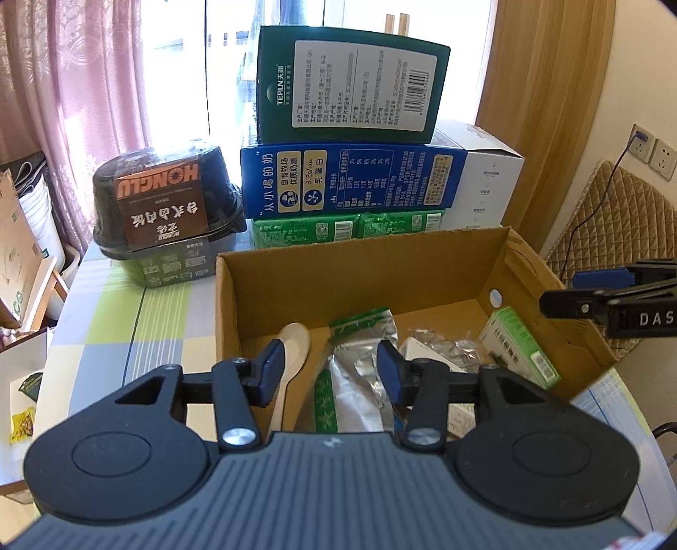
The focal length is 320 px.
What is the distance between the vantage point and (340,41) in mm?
226

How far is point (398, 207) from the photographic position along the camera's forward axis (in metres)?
0.373

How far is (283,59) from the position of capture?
22.5cm

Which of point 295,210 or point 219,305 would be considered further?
point 295,210

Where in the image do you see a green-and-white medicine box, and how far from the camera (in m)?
(521, 351), 0.286 m

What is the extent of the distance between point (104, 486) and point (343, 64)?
0.310m

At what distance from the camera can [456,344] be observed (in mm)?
311

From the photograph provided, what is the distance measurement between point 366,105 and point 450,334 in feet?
0.888

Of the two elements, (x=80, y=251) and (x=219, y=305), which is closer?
(x=219, y=305)

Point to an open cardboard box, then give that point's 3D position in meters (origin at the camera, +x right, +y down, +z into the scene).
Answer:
[224, 296], at (-0.080, 0.018, 0.222)

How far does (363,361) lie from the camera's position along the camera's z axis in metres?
0.254

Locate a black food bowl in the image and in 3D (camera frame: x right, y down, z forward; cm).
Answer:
[169,203], at (-16.8, -6.9, 28.7)

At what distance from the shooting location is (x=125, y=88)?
803 millimetres

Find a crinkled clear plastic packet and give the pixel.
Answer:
(440, 343)

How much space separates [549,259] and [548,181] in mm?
233

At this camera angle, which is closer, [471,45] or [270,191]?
[270,191]

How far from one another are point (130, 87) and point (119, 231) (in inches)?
37.86

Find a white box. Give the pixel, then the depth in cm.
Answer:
(491, 186), 40.6 cm

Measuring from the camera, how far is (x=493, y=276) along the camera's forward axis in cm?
36.4

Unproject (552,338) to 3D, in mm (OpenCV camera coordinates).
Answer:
(233, 72, 276)

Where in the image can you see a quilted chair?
[614,220]

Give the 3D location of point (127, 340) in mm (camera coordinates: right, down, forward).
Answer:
(-239, 80, 304)

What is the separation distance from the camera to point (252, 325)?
11.86 inches
